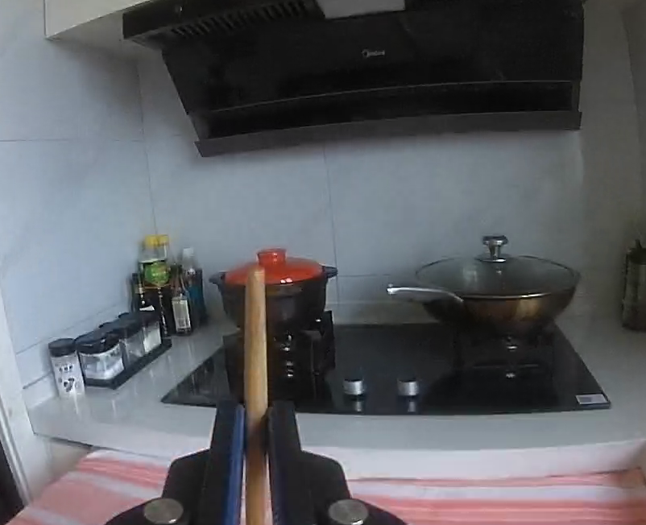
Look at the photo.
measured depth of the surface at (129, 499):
603 millimeters.
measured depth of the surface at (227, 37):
936 millimeters.
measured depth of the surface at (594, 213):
1052 millimeters.
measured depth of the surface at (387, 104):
1016 millimeters.
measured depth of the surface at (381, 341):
1031 millimeters.
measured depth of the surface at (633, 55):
932 millimeters.
